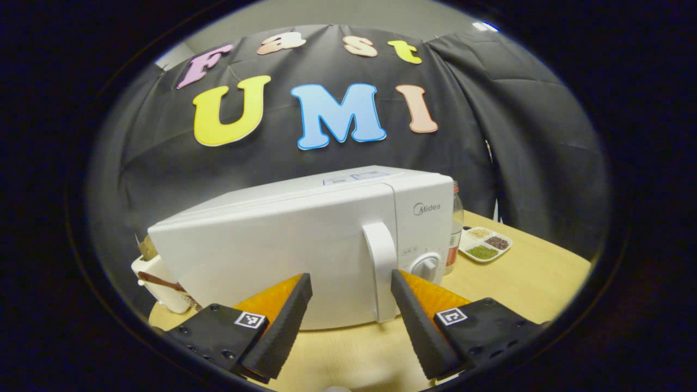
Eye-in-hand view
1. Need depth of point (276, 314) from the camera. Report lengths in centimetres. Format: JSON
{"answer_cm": 7.7}
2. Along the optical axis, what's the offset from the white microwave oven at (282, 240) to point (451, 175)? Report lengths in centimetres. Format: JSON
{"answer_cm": 60.5}
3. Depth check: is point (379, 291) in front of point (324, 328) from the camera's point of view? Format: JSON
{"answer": true}
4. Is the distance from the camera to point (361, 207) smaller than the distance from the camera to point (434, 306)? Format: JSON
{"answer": false}
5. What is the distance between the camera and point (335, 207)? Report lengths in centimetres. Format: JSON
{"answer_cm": 15.2}
